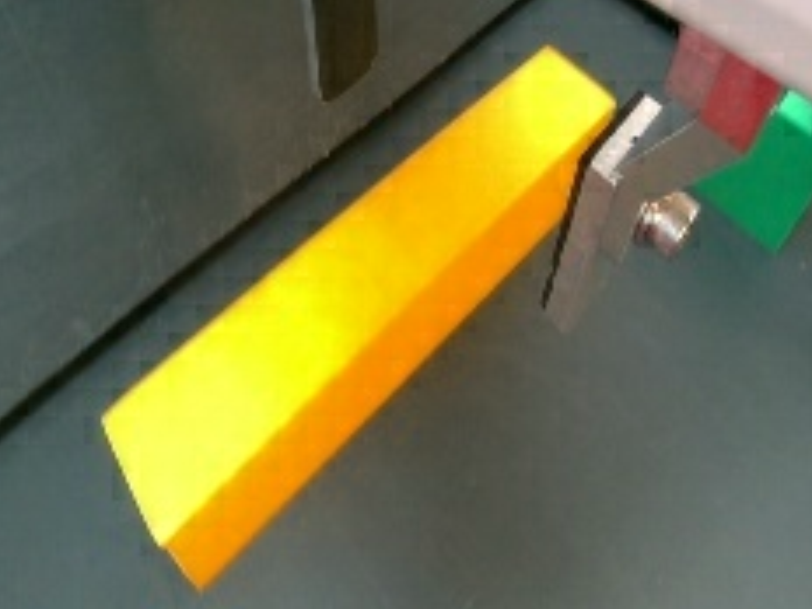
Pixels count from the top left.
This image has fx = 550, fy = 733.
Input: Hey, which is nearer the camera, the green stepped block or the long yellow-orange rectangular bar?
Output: the long yellow-orange rectangular bar
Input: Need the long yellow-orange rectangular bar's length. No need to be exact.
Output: 20 centimeters
